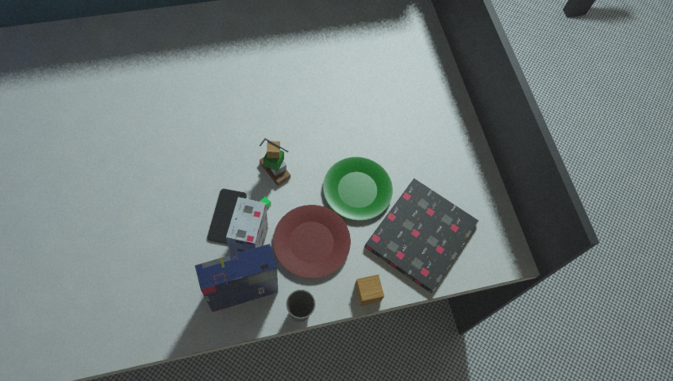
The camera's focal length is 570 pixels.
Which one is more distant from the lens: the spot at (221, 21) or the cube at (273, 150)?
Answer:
Farther: the spot at (221, 21)
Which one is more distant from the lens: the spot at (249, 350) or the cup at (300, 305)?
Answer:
Farther: the spot at (249, 350)
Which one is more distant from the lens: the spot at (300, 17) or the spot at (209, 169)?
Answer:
Farther: the spot at (300, 17)
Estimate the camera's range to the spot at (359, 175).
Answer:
It's 5.0 feet away.
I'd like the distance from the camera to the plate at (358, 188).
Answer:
About 4.9 feet.
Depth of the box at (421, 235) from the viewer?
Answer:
I'd say 4.7 feet.
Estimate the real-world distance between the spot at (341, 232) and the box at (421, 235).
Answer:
They're about 0.7 feet apart.
